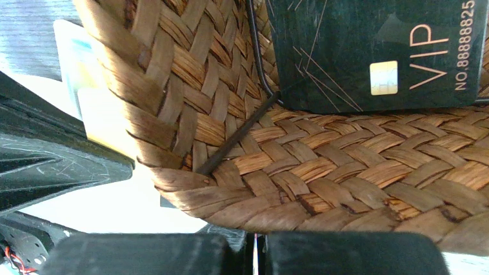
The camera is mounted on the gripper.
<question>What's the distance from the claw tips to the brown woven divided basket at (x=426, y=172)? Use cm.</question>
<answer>approximately 9.5 centimetres</answer>
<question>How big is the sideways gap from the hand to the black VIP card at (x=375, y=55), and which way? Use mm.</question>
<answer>right by 40 millimetres</answer>
